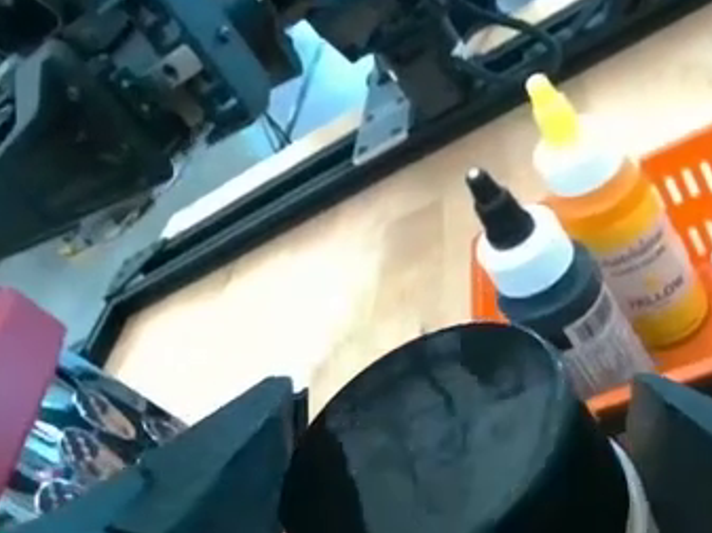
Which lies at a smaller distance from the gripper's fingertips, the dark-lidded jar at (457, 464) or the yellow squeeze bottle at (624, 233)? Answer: dark-lidded jar
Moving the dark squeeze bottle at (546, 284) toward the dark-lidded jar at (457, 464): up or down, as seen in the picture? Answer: down
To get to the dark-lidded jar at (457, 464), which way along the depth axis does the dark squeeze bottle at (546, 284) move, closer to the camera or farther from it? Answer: closer
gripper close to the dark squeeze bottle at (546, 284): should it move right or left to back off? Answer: left
